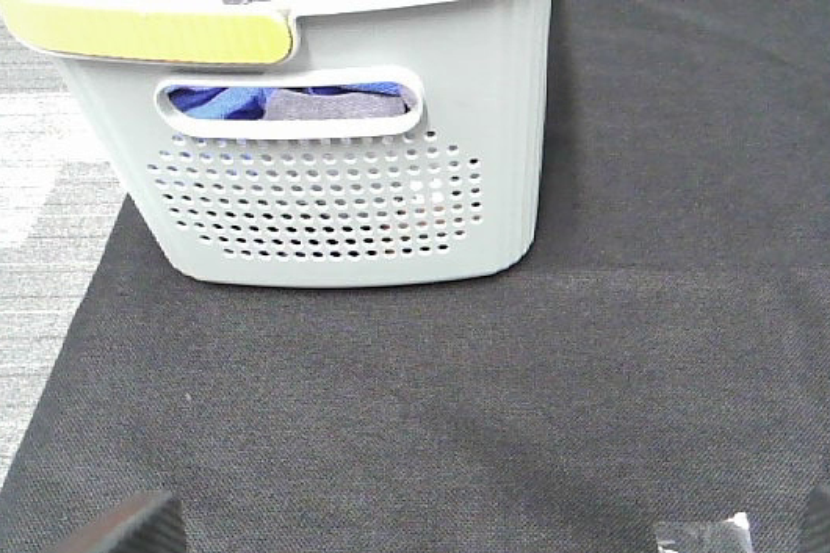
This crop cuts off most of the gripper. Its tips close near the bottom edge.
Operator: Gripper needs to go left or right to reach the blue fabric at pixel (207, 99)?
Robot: Left.
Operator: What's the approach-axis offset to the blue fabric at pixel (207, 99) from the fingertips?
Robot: 0.286 metres.
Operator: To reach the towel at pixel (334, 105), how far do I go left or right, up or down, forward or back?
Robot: Left 0.074 metres, then up 0.046 metres, then forward 0.296 metres.
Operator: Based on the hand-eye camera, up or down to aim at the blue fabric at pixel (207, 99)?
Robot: Up.
